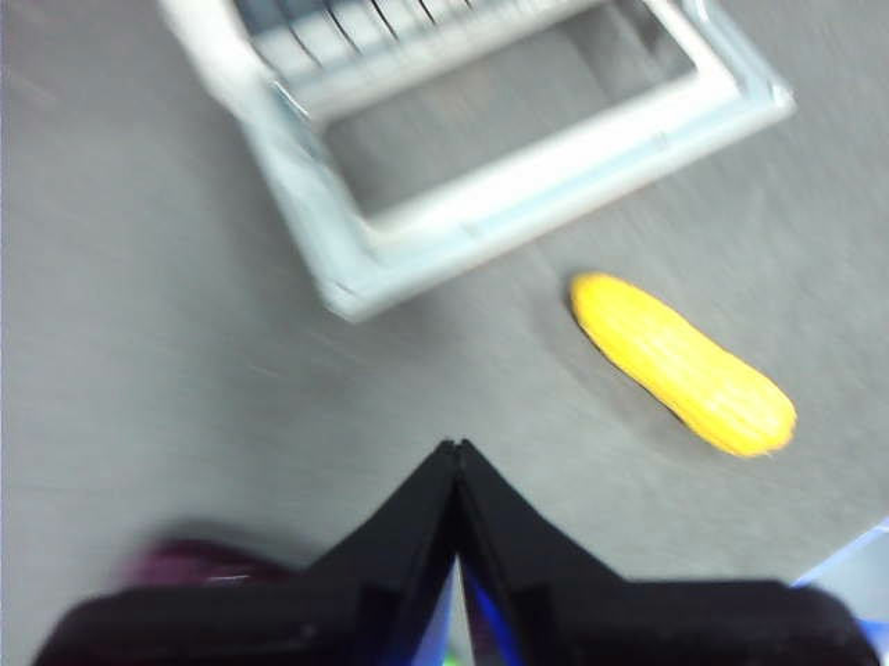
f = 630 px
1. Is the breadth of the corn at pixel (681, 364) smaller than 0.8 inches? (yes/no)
No.
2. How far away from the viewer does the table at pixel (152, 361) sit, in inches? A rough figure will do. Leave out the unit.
14
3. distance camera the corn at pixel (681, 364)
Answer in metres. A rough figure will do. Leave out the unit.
0.33
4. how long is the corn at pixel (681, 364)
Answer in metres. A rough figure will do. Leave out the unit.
0.14
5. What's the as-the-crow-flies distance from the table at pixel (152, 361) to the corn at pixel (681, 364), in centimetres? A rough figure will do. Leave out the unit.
29
